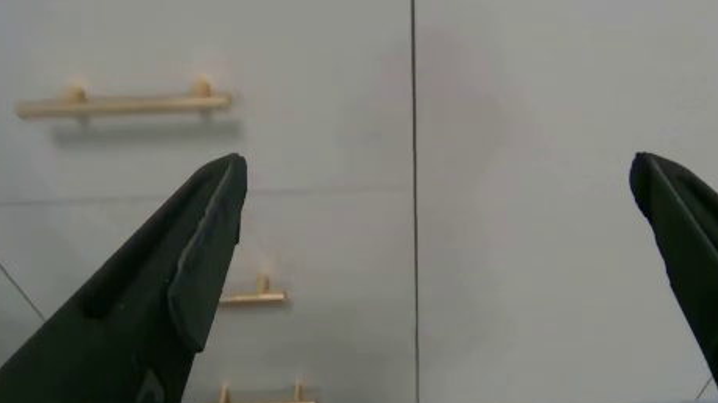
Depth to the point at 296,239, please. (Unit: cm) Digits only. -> 47.3
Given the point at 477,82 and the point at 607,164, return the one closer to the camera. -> point at 477,82
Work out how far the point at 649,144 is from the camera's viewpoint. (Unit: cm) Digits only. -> 39.5
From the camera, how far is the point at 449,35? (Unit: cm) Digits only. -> 33.1
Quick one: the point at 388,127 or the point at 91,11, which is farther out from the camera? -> point at 388,127
